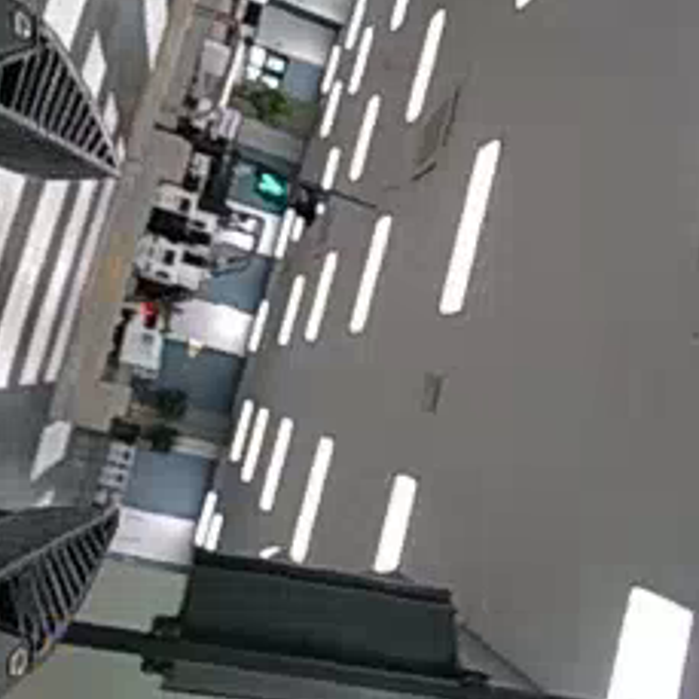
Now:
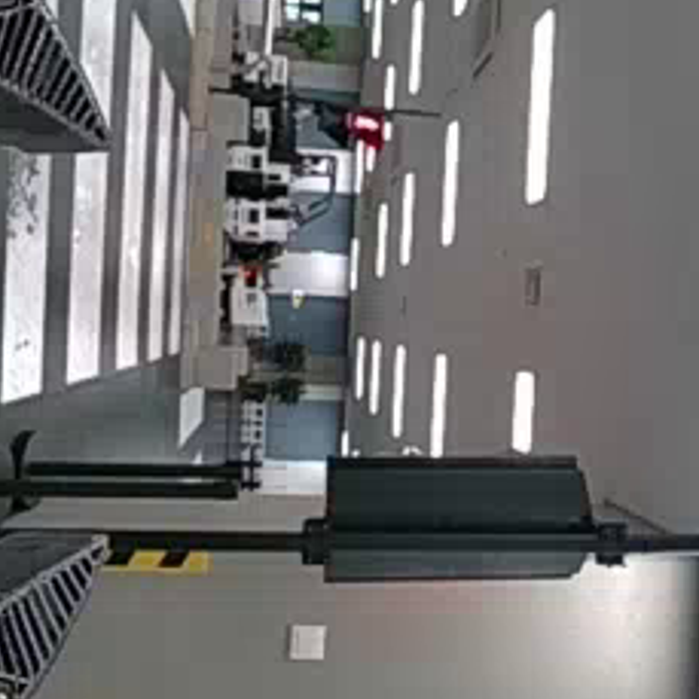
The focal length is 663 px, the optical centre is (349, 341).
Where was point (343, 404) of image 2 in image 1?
[216, 464]
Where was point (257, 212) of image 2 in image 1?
[174, 254]
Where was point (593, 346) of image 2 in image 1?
[479, 466]
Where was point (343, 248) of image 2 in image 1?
[251, 308]
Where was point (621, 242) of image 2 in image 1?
[523, 373]
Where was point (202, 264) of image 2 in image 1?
[104, 294]
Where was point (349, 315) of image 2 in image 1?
[242, 376]
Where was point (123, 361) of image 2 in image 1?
out of view
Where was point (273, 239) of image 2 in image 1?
[183, 284]
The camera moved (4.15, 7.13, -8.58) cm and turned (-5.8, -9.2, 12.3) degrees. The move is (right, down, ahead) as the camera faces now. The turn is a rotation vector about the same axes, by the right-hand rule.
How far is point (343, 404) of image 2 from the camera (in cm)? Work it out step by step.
Match in image 1: (216, 464)
Lens distortion: small
With the camera's turn undone = (216, 464) rotated by (5.8, 9.2, -12.3) degrees = (346, 408)
Disparity in y = 408 - 404 = 4 px, too small to triangulate
Depth: about 1091.3 cm
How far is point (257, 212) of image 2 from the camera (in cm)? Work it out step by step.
Match in image 1: (174, 254)
Lens distortion: small
With the camera's turn undone = (174, 254) rotated by (5.8, 9.2, -12.3) degrees = (260, 217)
Disparity in y = 217 - 212 = 5 px, too small to triangulate
Depth: about 887.5 cm
